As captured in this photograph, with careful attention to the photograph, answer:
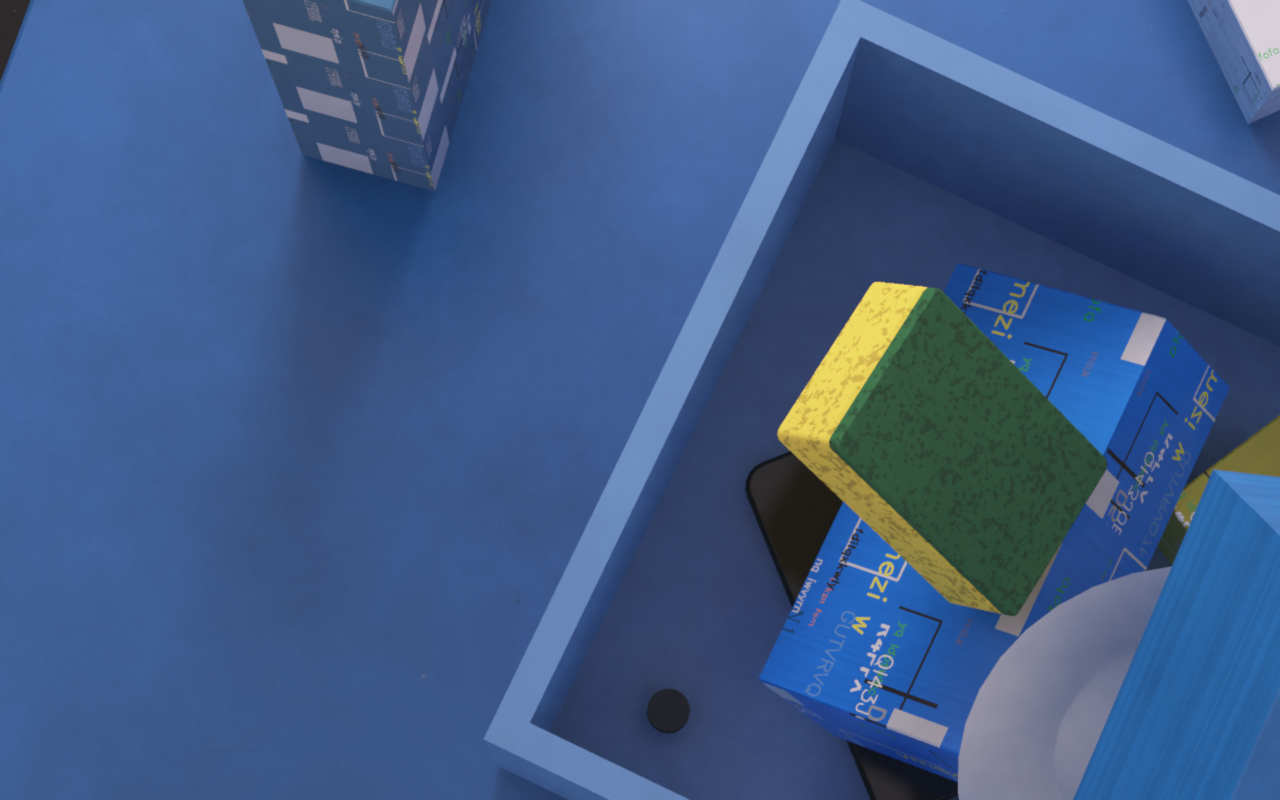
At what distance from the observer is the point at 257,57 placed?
5.022 feet

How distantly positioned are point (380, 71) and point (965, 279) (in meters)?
0.26

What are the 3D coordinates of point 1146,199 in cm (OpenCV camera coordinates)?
(18.8, -7.4, 139.1)

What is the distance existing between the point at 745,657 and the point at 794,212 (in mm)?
178

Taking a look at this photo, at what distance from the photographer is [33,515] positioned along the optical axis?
4.926 feet

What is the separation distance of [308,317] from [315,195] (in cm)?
5.0

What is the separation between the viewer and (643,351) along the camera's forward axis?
151.3cm

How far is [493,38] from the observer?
1533 mm

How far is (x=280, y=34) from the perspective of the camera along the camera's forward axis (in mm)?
1319

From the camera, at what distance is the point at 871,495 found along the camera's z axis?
1315mm

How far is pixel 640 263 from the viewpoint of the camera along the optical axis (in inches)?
59.78

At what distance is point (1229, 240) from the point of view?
1.39 meters

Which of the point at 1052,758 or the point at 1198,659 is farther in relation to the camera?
the point at 1052,758

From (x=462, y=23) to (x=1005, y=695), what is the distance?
0.34 meters

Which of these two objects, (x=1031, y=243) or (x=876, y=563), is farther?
(x=1031, y=243)

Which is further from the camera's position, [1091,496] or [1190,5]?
[1190,5]

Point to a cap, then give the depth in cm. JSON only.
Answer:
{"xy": [668, 710], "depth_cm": 147.4}

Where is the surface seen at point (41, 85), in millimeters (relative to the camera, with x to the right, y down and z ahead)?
(-244, -128, 1529)
